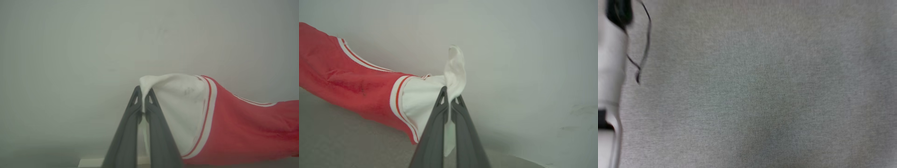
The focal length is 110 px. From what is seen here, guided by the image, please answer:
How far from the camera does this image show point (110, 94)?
304mm

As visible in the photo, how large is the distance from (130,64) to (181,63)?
12.4cm

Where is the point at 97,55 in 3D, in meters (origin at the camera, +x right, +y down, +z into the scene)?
(-0.118, -0.056, 0.259)

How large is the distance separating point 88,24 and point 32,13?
0.113m

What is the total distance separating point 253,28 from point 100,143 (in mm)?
530

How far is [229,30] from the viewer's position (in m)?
0.252

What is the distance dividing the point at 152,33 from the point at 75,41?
0.168m

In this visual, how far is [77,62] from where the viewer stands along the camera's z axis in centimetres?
26.2

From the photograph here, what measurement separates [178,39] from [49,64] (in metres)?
0.303

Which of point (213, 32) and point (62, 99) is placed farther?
point (62, 99)

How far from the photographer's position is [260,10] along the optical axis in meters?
0.249

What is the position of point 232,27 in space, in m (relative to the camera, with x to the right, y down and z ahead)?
(0.190, -0.119, 0.251)

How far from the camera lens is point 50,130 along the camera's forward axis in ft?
1.092

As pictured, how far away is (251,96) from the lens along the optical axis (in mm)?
337

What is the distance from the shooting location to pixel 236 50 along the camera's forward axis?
274 mm

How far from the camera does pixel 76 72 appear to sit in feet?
0.895

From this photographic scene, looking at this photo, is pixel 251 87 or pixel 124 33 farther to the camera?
pixel 251 87

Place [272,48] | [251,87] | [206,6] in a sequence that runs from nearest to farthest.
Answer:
[206,6] < [272,48] < [251,87]

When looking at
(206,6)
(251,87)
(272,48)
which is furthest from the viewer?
(251,87)

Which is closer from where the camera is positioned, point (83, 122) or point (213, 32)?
point (213, 32)

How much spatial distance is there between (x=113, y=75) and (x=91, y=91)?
0.251 ft

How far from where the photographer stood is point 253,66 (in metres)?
0.295

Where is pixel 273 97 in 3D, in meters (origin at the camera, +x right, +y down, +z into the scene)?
(0.401, 0.056, 0.347)
